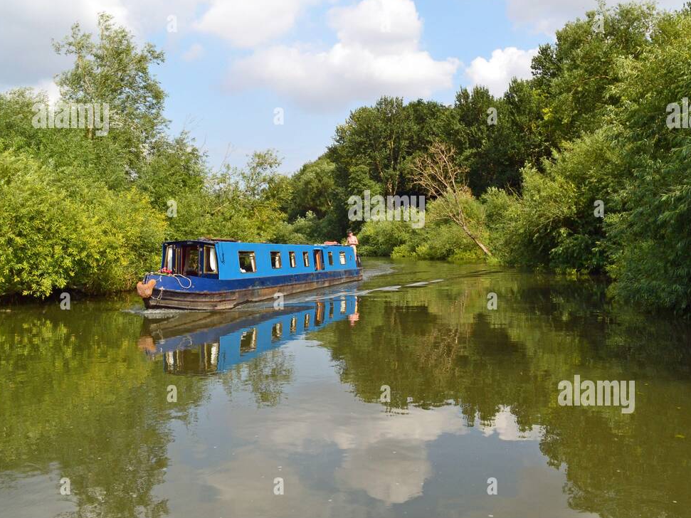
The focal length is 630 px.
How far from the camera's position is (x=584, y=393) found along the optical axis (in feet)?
27.2

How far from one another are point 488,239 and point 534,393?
35290 millimetres

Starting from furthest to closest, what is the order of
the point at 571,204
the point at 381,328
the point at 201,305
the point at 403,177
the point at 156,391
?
1. the point at 403,177
2. the point at 571,204
3. the point at 201,305
4. the point at 381,328
5. the point at 156,391

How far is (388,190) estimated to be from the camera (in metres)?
61.7

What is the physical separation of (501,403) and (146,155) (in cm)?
3433

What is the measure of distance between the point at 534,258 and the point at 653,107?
19.8 metres

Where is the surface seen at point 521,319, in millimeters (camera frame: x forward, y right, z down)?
(15689, 4421, 1529)

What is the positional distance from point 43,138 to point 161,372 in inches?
881

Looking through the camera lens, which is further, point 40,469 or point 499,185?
point 499,185

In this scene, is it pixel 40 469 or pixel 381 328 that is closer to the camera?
pixel 40 469

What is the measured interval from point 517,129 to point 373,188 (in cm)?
1639

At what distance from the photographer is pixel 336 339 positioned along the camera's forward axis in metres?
13.5

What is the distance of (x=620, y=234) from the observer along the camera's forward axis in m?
18.3

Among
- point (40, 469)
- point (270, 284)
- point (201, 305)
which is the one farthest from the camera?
point (270, 284)

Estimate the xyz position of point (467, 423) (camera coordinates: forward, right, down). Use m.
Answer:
(7.25, 1.40, 1.89)

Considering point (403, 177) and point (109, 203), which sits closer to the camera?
point (109, 203)

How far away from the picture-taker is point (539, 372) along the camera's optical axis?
31.7 feet

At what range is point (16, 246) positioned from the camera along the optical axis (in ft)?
57.5

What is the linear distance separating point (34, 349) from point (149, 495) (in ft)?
26.3

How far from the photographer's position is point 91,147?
3011 cm

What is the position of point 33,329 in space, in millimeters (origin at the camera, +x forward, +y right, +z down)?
(14695, -6956, 1576)

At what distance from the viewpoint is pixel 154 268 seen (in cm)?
2374

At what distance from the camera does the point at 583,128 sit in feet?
98.6
